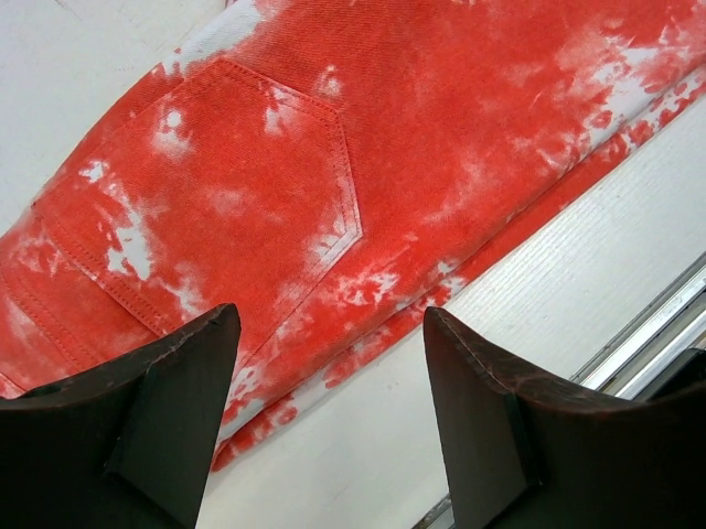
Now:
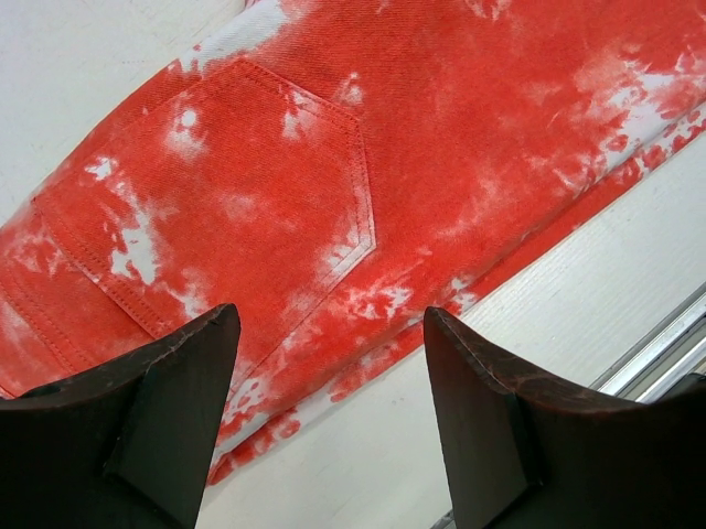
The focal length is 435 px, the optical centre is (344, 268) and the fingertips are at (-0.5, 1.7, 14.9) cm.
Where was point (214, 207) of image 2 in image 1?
[203, 203]
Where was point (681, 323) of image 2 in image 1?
[679, 299]
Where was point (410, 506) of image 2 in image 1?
[407, 489]
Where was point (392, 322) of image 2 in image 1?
[379, 307]
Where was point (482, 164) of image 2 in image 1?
[465, 148]
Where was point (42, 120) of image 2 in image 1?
[41, 130]
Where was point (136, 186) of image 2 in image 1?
[127, 187]
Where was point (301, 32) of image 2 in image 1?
[277, 29]
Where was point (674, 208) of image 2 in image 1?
[665, 183]
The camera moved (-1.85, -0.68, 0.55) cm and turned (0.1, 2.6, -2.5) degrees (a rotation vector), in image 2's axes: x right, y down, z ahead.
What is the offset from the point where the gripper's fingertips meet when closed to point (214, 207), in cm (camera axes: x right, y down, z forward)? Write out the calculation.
Match in image 1: (203, 203)
Lens distortion: small
Corrected for the turn = (203, 203) rotated by (-0.1, -2.6, 2.5) degrees = (184, 196)
Shift in x = 184 - 214 = -30 px
Pixels from centre = 184 - 344 = -160 px
Depth = (focal length · move right - pixels from centre · move ahead) / shift = (435 · (-1.85) - (-160) · 0.55) / (-30) = (-804.75 - (-88)) / (-30) = -716.75 / (-30) = 23.9 cm
Right of the camera = (x - centre x) · depth / focal length = (214 - 344) · 23.9 / 435 = -7.1 cm
Down from the camera = (y - centre y) · depth / focal length = (207 - 268) · 23.9 / 435 = -3.4 cm
From the fingertips = (right, down, depth) - fingertips = (-7.1, -3.4, 23.9) - (-0.5, 1.7, 14.9) = (-6.6, -5.1, 9.0) cm
Between the fingers? no
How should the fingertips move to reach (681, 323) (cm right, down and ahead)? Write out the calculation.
Match in image 1: (679, 299)
Lens distortion: small
Corrected for the turn = (679, 299) rotated by (-0.1, -2.6, 2.5) degrees = (647, 312)
Shift in x = 647 - 681 = -34 px
Pixels from centre = 647 - 344 = 303 px
Depth = (focal length · move right - pixels from centre · move ahead) / shift = (435 · (-1.85) - 303 · 0.55) / (-34) = (-804.75 - 166.65) / (-34) = -971.4 / (-34) = 28.6 cm
Right of the camera ≈ 22.5 cm
Down from the camera ≈ 3.7 cm
From the fingertips = (right, down, depth) - fingertips = (22.5, 3.7, 28.6) - (-0.5, 1.7, 14.9) = (23.0, 2.0, 13.7) cm
Between the fingers? no
